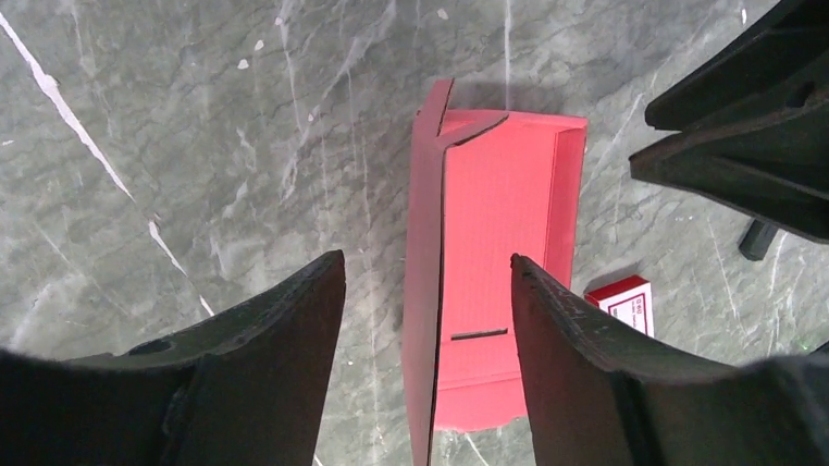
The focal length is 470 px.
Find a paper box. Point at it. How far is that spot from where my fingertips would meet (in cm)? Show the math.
Where the fingertips would meet: pixel (427, 263), depth ≈ 14.9 cm
Paper box: pixel (497, 158), depth ≈ 24.9 cm
Ahead = object depth − fingertip depth = 24.9 − 14.9 = 10.0 cm
Right of the fingertips ≈ 3.3 cm
Down from the fingertips ≈ -4.3 cm
Straight-line distance = √(ahead² + right² + down²) = √(10.0² + 3.3² + (-4.3)²) = 11.4 cm
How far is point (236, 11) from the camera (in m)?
0.20
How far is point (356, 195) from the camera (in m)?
0.23
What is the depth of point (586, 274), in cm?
28.8
